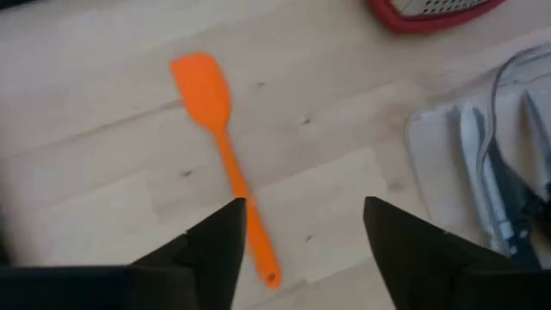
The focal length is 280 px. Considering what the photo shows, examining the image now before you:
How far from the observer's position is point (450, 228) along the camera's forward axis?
0.252 metres

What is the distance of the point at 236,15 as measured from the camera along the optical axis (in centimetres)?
23.7

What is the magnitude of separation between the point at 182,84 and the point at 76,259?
0.538 feet

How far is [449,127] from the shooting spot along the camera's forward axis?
25.4 cm

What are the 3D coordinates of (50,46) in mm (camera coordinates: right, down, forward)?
(-182, -89, 221)

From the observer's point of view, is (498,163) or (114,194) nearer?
(114,194)

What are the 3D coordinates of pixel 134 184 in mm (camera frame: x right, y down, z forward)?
(-116, 22, 225)

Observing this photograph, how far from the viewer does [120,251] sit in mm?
223

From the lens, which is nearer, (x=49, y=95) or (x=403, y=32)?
(x=49, y=95)

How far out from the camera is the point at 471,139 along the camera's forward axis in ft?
0.817

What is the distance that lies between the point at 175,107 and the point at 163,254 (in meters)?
0.188

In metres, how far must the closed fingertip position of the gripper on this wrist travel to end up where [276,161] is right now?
0.130

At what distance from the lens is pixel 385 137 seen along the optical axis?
0.248 metres

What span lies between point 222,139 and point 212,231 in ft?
0.536

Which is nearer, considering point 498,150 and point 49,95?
point 49,95

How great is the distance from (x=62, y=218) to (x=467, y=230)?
34.8 centimetres

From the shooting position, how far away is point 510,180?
24.9 centimetres

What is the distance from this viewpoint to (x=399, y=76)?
0.250 metres

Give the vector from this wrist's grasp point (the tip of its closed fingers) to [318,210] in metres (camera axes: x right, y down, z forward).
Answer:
(0.025, 0.026, 0.131)

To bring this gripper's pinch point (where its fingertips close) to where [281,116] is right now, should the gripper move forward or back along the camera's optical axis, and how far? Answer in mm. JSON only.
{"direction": "forward", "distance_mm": 129}

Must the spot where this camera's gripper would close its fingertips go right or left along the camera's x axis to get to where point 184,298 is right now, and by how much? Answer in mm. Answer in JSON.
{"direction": "left", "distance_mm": 28}

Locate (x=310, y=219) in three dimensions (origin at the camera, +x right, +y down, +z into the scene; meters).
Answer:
(0.028, 0.052, 0.240)

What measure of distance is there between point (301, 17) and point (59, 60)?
7.95 inches

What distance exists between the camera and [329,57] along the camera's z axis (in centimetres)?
24.4

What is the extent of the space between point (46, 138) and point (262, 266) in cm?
20.1
